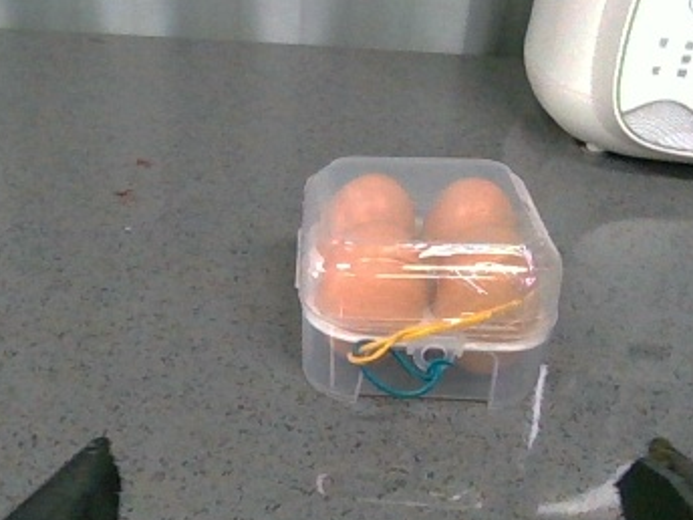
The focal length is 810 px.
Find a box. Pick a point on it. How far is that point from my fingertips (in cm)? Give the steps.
Where the fingertips would meet: at (367, 467), depth ≈ 10.2 cm
Box: at (430, 265), depth ≈ 29.9 cm
Ahead = object depth - fingertip depth = 29.9 - 10.2 = 19.7 cm
Right of the fingertips ≈ 4.1 cm
Down from the fingertips ≈ -3.4 cm
Straight-line distance = sqrt(ahead^2 + right^2 + down^2) = sqrt(19.7^2 + 4.1^2 + (-3.4)^2) = 20.4 cm
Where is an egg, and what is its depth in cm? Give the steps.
Pixel: (470, 204)
Edge pixels: (426, 220), (508, 198)
Span in the image = sqrt((508 - 426)^2 + (220 - 198)^2) = 85 px
Actual span ≈ 3.5 cm
Distance = focal length * actual span / span in the image = 810 * 3.5 / 85 = 33.4 cm
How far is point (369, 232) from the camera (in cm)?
31.1
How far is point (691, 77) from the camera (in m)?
0.474
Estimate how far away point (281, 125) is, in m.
0.570
